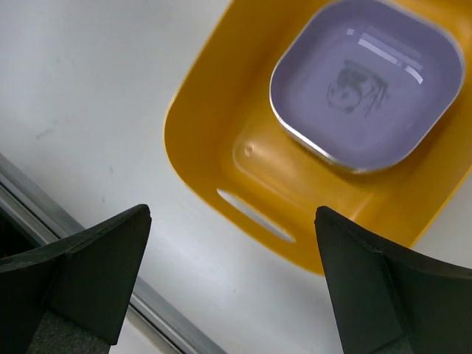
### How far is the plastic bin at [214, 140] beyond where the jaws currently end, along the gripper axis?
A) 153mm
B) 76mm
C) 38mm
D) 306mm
A

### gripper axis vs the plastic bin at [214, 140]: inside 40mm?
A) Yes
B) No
B

